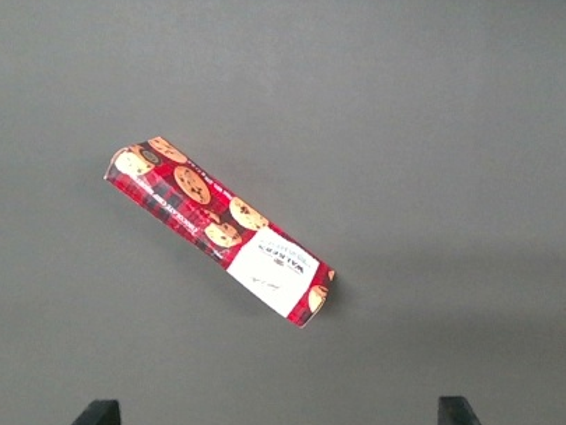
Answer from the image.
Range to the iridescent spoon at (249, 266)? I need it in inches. No iridescent spoon visible.
Depth estimate for the cookie box at (220, 227), please. I need it in inches. Approximately 20.6 inches.
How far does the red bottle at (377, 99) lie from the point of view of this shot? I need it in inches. Not in the image.
